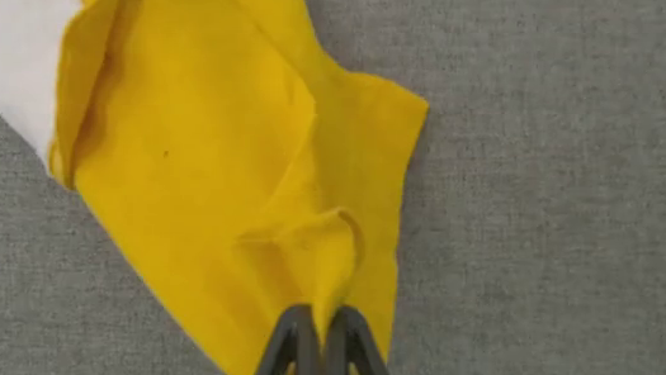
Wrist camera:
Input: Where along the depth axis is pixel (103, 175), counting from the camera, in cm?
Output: Pixel (103, 175) lies at roughly 14.2cm from the camera.
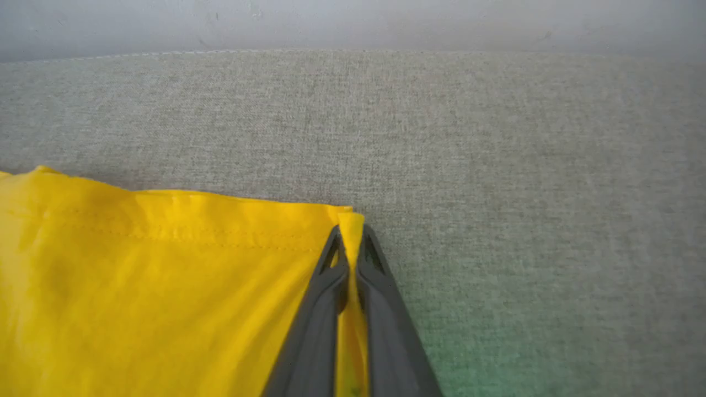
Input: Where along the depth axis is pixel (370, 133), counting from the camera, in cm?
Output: Pixel (370, 133) lies at roughly 12.8cm from the camera.
